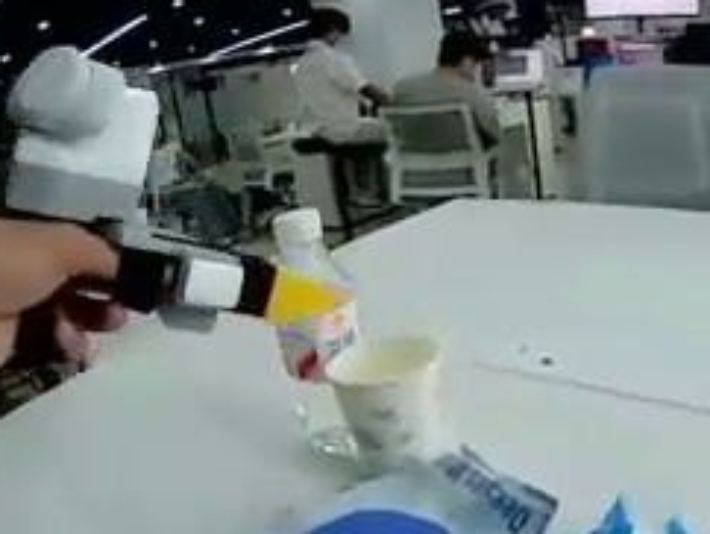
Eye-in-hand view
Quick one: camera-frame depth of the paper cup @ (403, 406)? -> 15.8 inches
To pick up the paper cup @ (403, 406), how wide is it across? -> 2.5 inches
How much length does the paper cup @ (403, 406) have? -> 3.7 inches
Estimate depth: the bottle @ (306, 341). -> 16.9 inches
